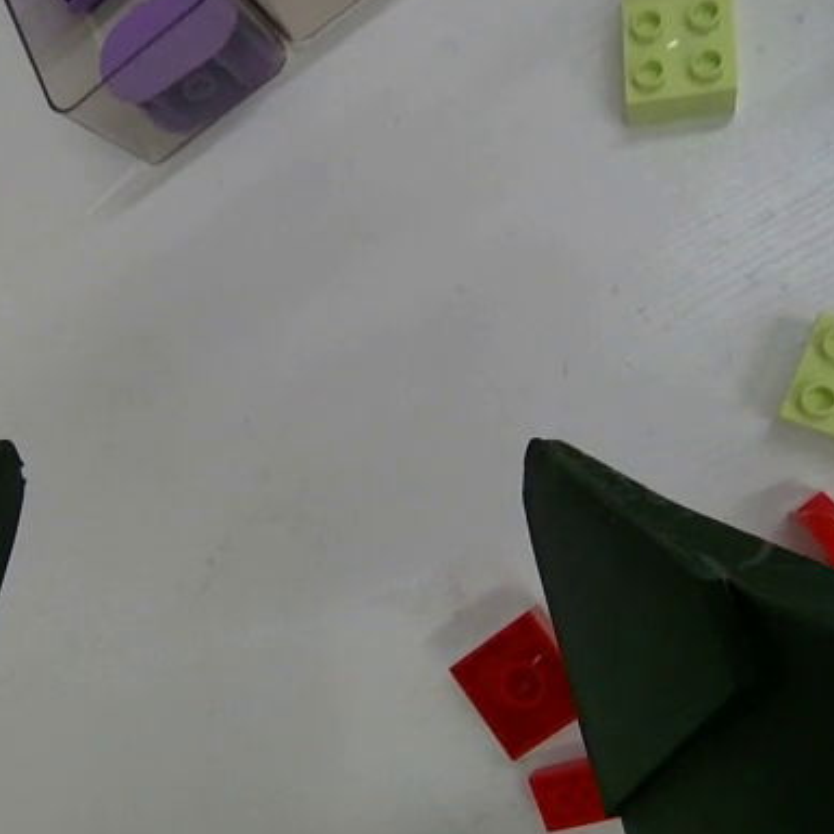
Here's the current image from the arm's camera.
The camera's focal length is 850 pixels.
If a cursor that belongs on the yellow-green brick at x=679, y=18 sat on the red lego at x=512, y=676 instead, which way would it be off, left or right?

left

To set a cup down as far from the yellow-green brick at x=679, y=18 as possible, which side of the image should it go on, left or right?

left

If pixel rows were numbered from the bottom of the photo upward, which of the yellow-green brick at x=679, y=18 or the red lego at x=512, y=676 would sit on a lower-numbered row?

the red lego

